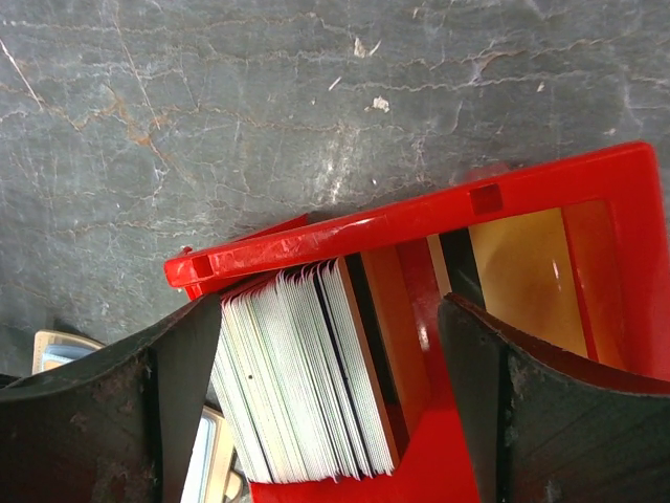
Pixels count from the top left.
> Please tell me the depth of point 540,175 as seen from the camera.
93 mm
> For this photo, is point 668,263 or point 180,28 closer to the camera?
Point 668,263
> Tell me the distance from the camera to point 483,427.
107 mm
> Less than 100 mm between the lens and point 233,44? Answer yes or no.
No
> Relative to the camera, is point 197,221 nearer than point 401,271? Answer yes or no.
No
> how far between point 540,175 and point 180,28
190 mm
> Please determine how far apart point 233,44 and point 197,221 are.
93 mm
